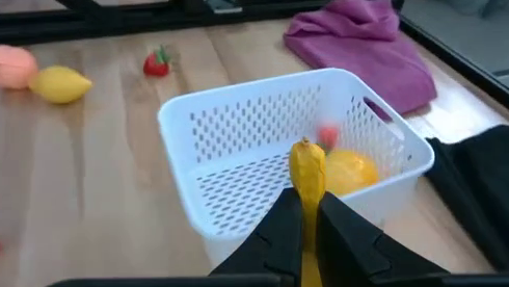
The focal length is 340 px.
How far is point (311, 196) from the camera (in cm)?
10.1
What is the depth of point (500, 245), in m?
0.303
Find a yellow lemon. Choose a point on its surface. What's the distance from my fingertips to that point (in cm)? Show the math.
Where the fingertips would meet: at (316, 204), depth: about 10.9 cm
Yellow lemon: at (59, 83), depth: about 38.6 cm
Forward = object depth - fingertip depth = 38.6 - 10.9 = 27.7 cm
Right of the fingertips: about -26.7 cm
Down from the fingertips: about -9.1 cm
Straight-line distance = sqrt(forward^2 + right^2 + down^2) = sqrt(27.7^2 + (-26.7)^2 + (-9.1)^2) = 39.5 cm
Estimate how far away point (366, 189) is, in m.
0.231
